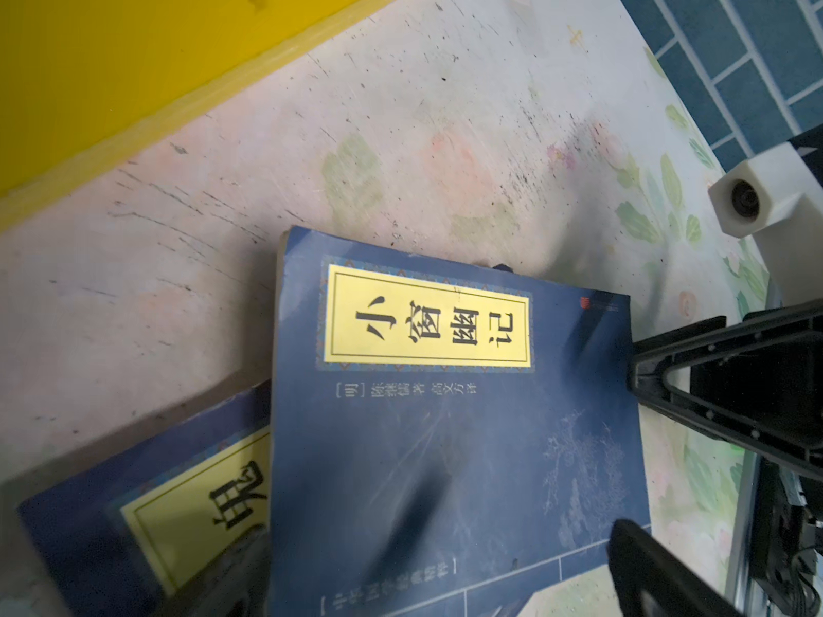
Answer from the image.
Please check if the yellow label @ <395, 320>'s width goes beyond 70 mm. no
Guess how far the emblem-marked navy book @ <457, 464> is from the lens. About 128 mm from the camera.
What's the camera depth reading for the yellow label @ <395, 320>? It's 121 mm away.
